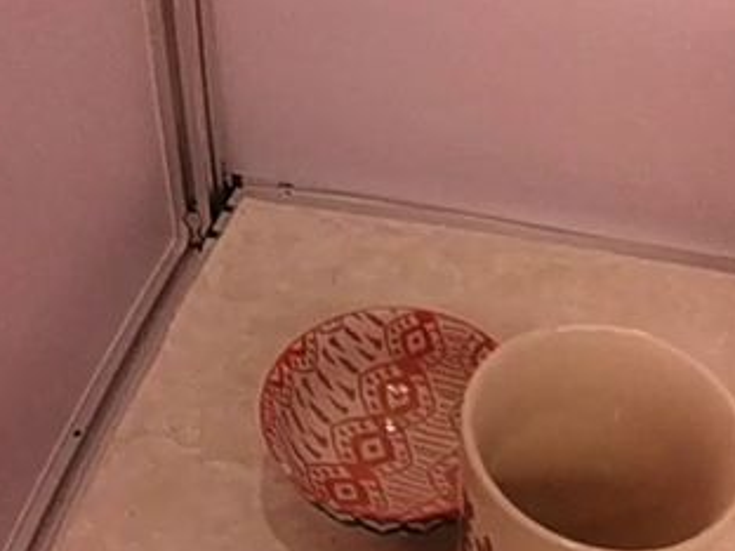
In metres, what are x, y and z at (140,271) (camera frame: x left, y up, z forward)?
(0.153, 0.003, 0.548)

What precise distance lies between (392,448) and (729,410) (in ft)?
0.608

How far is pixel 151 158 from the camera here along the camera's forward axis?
1.774 ft

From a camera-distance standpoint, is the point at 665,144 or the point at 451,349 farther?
the point at 665,144

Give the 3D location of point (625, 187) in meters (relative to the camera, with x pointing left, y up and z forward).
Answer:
(-0.169, 0.060, 0.530)

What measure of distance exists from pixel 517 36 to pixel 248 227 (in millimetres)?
209

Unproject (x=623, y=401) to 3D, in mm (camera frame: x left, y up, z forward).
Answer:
(-90, -44, 281)

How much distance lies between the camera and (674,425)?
0.268 metres

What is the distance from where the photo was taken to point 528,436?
0.292m

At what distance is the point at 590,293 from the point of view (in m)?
0.494

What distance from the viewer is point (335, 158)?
1.882 feet

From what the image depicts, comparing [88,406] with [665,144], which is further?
[665,144]

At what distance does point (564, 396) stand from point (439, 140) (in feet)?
0.954

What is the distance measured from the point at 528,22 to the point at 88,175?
271mm

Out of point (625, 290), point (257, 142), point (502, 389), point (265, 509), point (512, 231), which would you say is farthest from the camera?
point (257, 142)

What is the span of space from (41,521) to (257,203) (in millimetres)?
258

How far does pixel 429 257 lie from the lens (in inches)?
20.40

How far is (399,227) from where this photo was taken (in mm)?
542

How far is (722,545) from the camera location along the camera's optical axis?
14.08 inches

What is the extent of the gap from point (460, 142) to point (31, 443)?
324mm

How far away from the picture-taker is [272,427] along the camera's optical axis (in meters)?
0.354

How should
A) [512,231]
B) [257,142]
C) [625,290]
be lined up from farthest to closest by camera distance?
[257,142], [512,231], [625,290]

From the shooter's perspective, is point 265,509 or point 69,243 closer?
point 265,509
